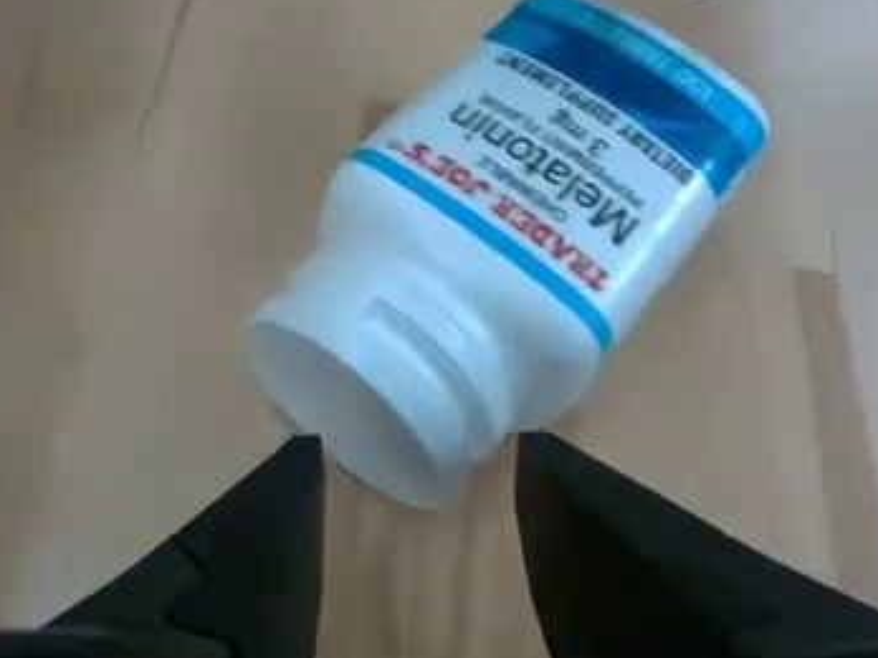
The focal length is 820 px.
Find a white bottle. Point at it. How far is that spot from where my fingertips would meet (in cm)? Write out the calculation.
Where the fingertips would meet: at (420, 474), depth ≈ 11.0 cm
White bottle: at (530, 193), depth ≈ 11.7 cm
Ahead = object depth − fingertip depth = 11.7 − 11.0 = 0.7 cm
Right of the fingertips ≈ 1.6 cm
Down from the fingertips ≈ -3.9 cm
Straight-line distance = √(ahead² + right² + down²) = √(0.7² + 1.6² + (-3.9)²) = 4.3 cm
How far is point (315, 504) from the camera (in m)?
0.089
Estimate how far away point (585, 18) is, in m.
0.132
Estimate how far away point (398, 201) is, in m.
0.116
